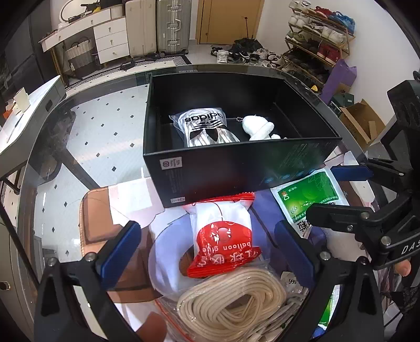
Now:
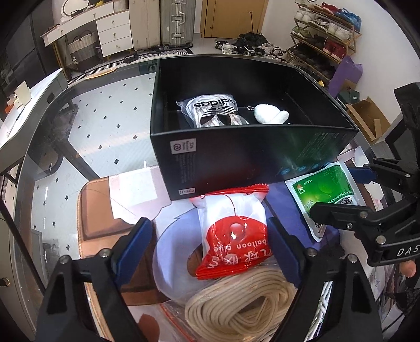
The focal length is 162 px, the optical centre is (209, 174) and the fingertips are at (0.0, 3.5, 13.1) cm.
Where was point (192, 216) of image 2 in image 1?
[184, 222]
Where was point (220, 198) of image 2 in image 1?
[209, 206]
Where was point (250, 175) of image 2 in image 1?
[236, 184]
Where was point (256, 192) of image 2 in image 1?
[242, 200]
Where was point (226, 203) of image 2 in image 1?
[214, 210]
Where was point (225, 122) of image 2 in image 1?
[212, 136]
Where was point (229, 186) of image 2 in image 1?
[218, 195]
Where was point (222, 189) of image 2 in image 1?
[211, 197]
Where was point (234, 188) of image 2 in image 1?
[223, 196]
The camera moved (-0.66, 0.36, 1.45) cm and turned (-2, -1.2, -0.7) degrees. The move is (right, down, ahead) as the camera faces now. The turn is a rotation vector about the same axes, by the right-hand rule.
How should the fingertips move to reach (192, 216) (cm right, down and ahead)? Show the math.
Same point in image 1: (184, 222)
Lens distortion: small
Corrected for the turn = (184, 222) rotated by (2, 1.2, 0.7) degrees = (187, 215)
Disparity in x = 187 - 192 = -5 px, too small to triangulate
Estimated depth ≈ 12.8 cm
Right of the camera = (x - centre x) · depth / focal length = (192 - 209) · 12.8 / 162 = -1.3 cm
Down from the camera = (y - centre y) · depth / focal length = (216 - 174) · 12.8 / 162 = 3.3 cm
From the fingertips = (right, down, depth) - fingertips = (-1.3, 3.3, 12.8) - (0.0, 3.5, 13.1) = (-1.3, -0.2, -0.3) cm
Is that point where the fingertips would close? yes
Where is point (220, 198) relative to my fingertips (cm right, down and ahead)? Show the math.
Same point in image 1: (209, 206)
Lens distortion: small
Corrected for the turn = (209, 206) rotated by (2, 1.2, 0.7) degrees = (212, 200)
Disparity in x = 212 - 220 = -8 px, too small to triangulate
Estimated depth ≈ 11.5 cm
Right of the camera = (x - centre x) · depth / focal length = (220 - 209) · 11.5 / 162 = 0.8 cm
Down from the camera = (y - centre y) · depth / focal length = (198 - 174) · 11.5 / 162 = 1.7 cm
From the fingertips = (right, down, depth) - fingertips = (0.8, 1.7, 11.5) - (0.0, 3.5, 13.1) = (0.8, -1.8, -1.6) cm
Is that point where the fingertips would close? no
